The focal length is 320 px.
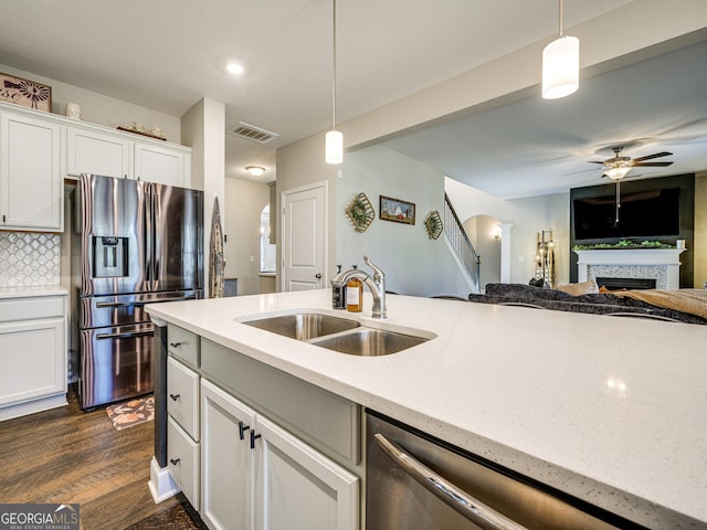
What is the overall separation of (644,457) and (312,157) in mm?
4226

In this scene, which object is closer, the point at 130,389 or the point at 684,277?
the point at 130,389

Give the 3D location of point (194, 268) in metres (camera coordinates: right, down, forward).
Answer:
(-1.45, 0.04, 2.96)

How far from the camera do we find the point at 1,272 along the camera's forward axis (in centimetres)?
264

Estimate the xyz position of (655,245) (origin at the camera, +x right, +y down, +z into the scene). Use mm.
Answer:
(5719, -366, 6133)

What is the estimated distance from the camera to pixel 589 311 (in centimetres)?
194

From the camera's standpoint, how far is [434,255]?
569cm

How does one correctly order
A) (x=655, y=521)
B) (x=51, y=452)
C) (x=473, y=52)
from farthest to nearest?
(x=473, y=52)
(x=51, y=452)
(x=655, y=521)

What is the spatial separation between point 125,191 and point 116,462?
1.92 m

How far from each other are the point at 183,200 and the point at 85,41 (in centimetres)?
127

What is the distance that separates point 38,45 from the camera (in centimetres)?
243

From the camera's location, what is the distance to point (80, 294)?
2.49m

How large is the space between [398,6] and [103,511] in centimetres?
319

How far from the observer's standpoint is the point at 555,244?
7535 mm

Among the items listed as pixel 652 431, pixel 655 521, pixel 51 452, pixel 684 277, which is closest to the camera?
pixel 655 521

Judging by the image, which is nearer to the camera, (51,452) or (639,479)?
(639,479)

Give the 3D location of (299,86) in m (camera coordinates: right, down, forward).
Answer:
(-0.51, -1.68, 3.06)

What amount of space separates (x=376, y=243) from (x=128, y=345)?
116 inches

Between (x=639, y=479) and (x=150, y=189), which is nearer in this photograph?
(x=639, y=479)

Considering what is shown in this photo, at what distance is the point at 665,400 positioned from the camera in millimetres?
586

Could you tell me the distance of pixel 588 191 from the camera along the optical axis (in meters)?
6.99

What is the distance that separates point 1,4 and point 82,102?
3.44ft

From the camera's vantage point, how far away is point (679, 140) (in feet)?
14.4
